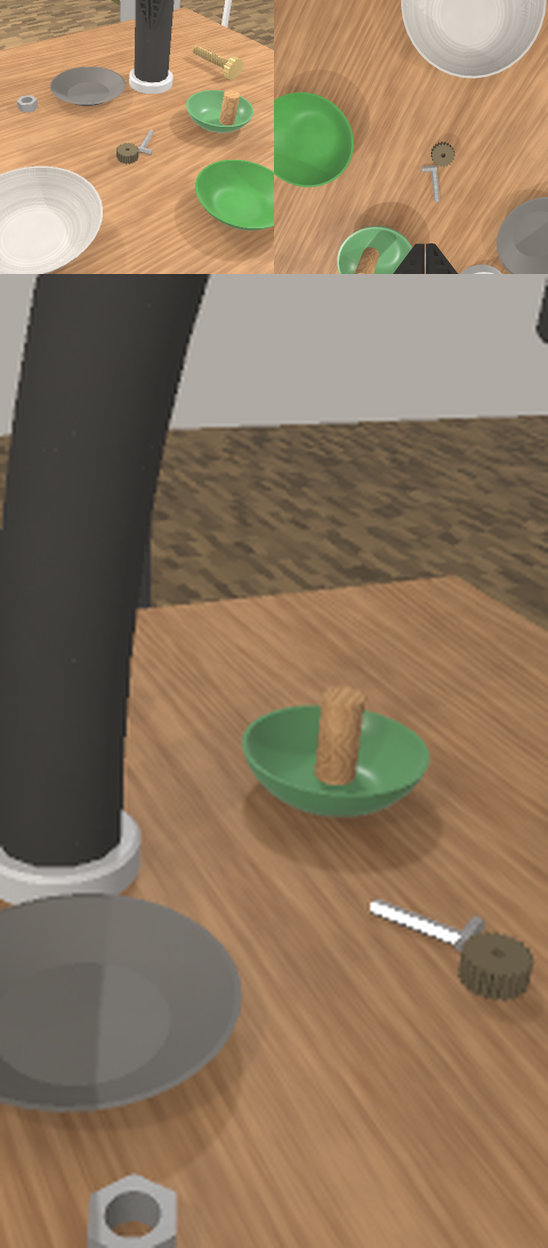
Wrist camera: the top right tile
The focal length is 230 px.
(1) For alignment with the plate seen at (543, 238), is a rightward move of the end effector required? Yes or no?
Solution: Yes.
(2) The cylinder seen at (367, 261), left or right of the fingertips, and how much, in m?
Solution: 0.08 m to the left.
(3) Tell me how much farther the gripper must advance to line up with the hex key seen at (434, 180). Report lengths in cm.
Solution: 21 cm.
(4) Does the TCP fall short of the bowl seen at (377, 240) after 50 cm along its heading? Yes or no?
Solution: No.
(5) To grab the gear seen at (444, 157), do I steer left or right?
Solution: Right.
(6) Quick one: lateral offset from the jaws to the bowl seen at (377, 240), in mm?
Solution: 77 mm to the left.
